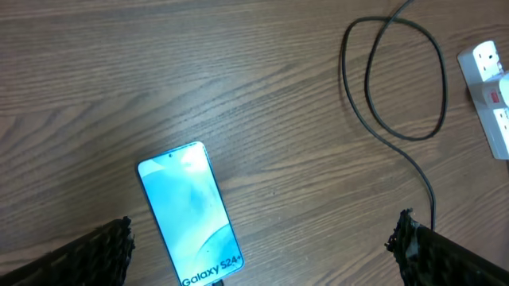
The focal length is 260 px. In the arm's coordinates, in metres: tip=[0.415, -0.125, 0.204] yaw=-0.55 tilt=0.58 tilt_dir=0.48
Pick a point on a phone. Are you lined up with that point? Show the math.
Phone: at (177, 177)
Going straight down, the gripper lands at: (195, 178)
Gap right in the image ≈ -0.019 m
Gap up in the image ≈ 0.001 m
Image right, in the arm's axes = (cos(yaw), sin(yaw)) = (cos(-0.55), sin(-0.55)) = (0.853, -0.523)
Image up, in the arm's axes = (-sin(yaw), cos(yaw)) = (0.523, 0.853)
Move = gap right × image right + gap up × image up = -0.019 × (0.853, -0.523) + 0.001 × (0.523, 0.853) = (-0.016, 0.011) m
Target = tip + move = (0.415, -0.125) + (-0.016, 0.011) = (0.399, -0.114) m
Length of the move = √((-0.016)² + 0.011²) = 0.019 m
Lined up (within 0.02 m)? 0.019 < 0.02, so yes
